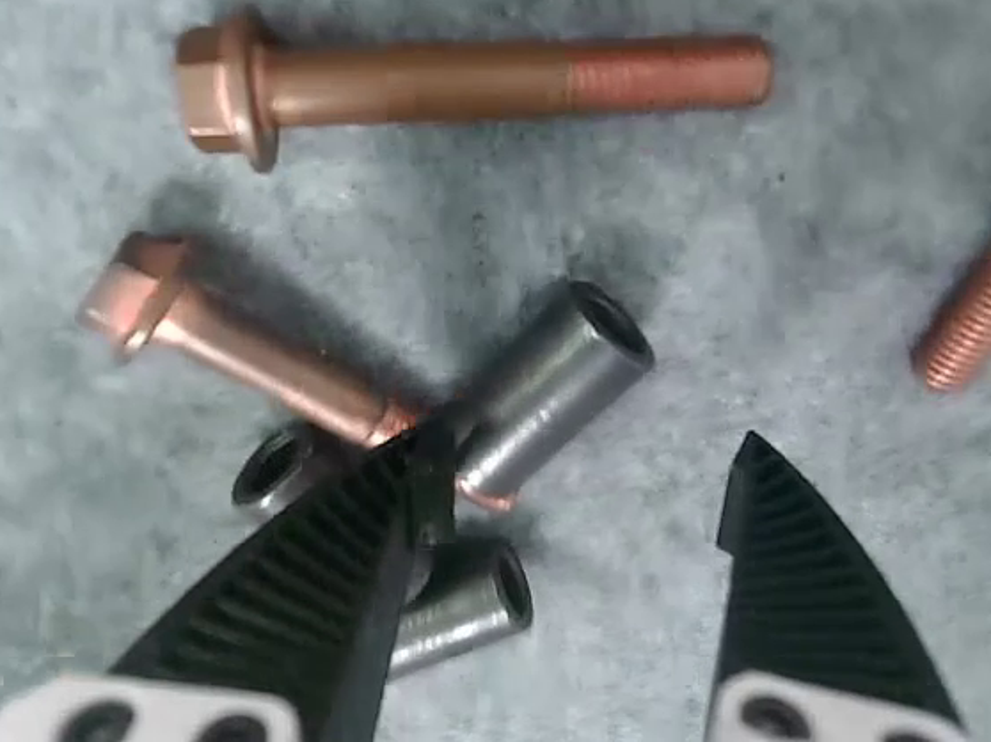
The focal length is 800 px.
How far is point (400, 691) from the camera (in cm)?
17.9
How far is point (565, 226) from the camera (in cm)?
12.3
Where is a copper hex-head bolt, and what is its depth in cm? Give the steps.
Location: (245, 86)
Endpoints: (178, 86), (653, 111)
Apparent size = sqrt((653 - 178)**2 + (111 - 86)**2) = 476 px
Physical size ~ 6.0 cm
Depth = focal length * physical size / apparent size = 800 * 6.0 / 476 = 10.1 cm
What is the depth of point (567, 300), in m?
0.12
